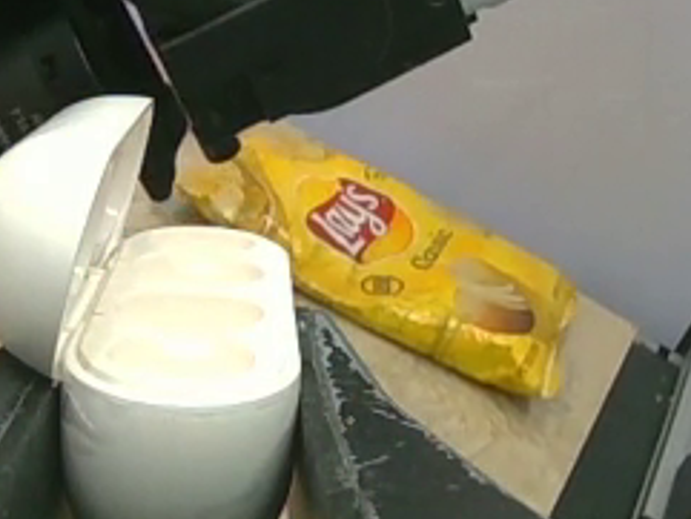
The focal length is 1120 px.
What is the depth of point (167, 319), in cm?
11.6
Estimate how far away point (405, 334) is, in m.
0.621
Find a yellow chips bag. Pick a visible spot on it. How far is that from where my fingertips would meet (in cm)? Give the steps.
Where the fingertips would meet: at (188, 332), depth ≈ 14.8 cm
Yellow chips bag: at (382, 253), depth ≈ 67.2 cm
Forward = object depth - fingertip depth = 67.2 - 14.8 = 52.4 cm
Right of the fingertips ≈ 8.7 cm
Down from the fingertips ≈ 4.0 cm
Distance = √(forward² + right² + down²) = √(52.4² + 8.7² + 4.0²) = 53.3 cm
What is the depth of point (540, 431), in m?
0.602
